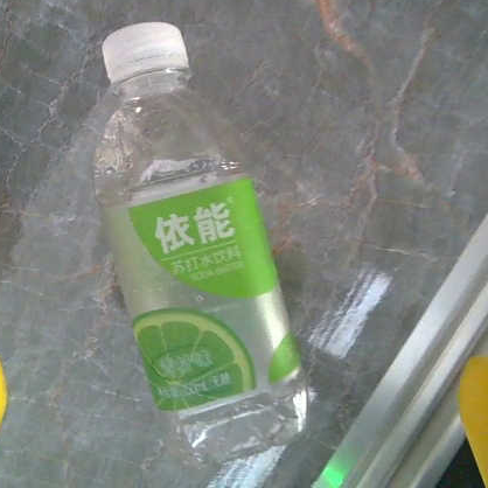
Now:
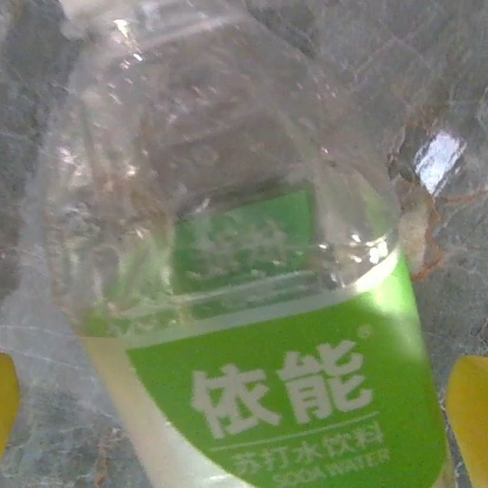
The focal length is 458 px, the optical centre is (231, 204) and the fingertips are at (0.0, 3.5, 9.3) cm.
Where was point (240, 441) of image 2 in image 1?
[175, 254]
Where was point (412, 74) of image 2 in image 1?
[269, 139]
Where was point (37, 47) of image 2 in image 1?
[78, 104]
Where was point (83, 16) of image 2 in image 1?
[120, 82]
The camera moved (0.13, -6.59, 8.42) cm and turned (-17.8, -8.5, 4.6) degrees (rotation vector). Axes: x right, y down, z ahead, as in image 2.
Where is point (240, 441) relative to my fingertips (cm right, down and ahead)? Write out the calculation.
Match in image 1: (175, 254)
Lens distortion: small
With the camera's turn undone = (175, 254) rotated by (17.8, 8.5, -4.6) degrees = (242, 112)
Parallax in y = 112 - 441 = -329 px
Pixels from centre = 112 - 204 = -92 px
Depth = (focal length * move down - pixels from centre * move ahead) / parallax = (458 * (-6.59) - (-92) * 8.42) / (-329) = (-3018.22 - (-774.64)) / (-329) = -2243.58 / (-329) = 6.8 cm
Right of the camera = (x - centre x) * depth / focal length = (240 - 231) * 6.8 / 458 = 0.1 cm
Down from the camera = (y - centre y) * depth / focal length = (441 - 204) * 6.8 / 458 = 3.5 cm
From the fingertips = (right, down, depth) - fingertips = (0.1, 3.5, 6.8) - (0.0, 3.5, 9.3) = (0.1, 0.0, -2.5) cm
Between the fingers? maybe
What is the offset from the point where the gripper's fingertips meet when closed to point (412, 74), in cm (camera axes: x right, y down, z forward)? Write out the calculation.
Match in image 1: (269, 139)
Lens distortion: small
With the camera's turn undone = (269, 139) rotated by (17.8, 8.5, -4.6) degrees = (335, -28)
Parallax in y = -28 - 74 = -102 px
Pixels from centre = -28 - 204 = -232 px
Depth = (focal length * move down - pixels from centre * move ahead) / parallax = (458 * (-6.59) - (-232) * 8.42) / (-102) = (-3018.22 - (-1953.44)) / (-102) = -1064.78 / (-102) = 10.4 cm
Right of the camera = (x - centre x) * depth / focal length = (412 - 231) * 10.4 / 458 = 4.1 cm
Down from the camera = (y - centre y) * depth / focal length = (74 - 204) * 10.4 / 458 = -3.0 cm
From the fingertips = (right, down, depth) - fingertips = (4.1, -3.0, 10.4) - (0.0, 3.5, 9.3) = (4.1, -6.5, 1.1) cm
Between the fingers? no
